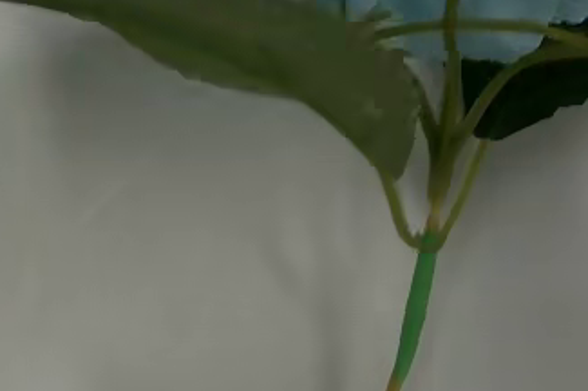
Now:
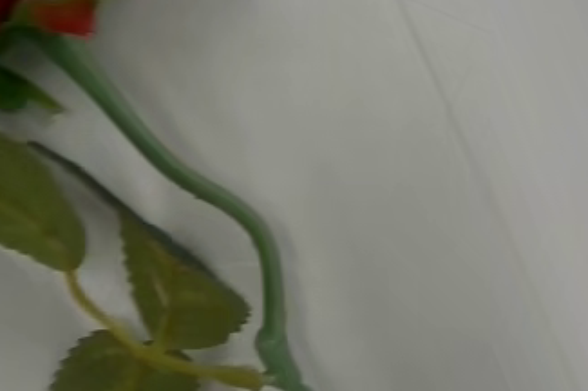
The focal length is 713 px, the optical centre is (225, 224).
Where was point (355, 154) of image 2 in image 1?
out of view
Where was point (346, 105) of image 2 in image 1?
out of view
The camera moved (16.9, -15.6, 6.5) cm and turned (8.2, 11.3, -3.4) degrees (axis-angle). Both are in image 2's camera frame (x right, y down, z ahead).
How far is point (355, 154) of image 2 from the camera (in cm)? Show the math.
Match in image 1: out of view, so can't triangulate
Depth ≈ 17.5 cm
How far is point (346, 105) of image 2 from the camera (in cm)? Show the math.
Match in image 1: out of view, so can't triangulate
Depth ≈ 17.5 cm
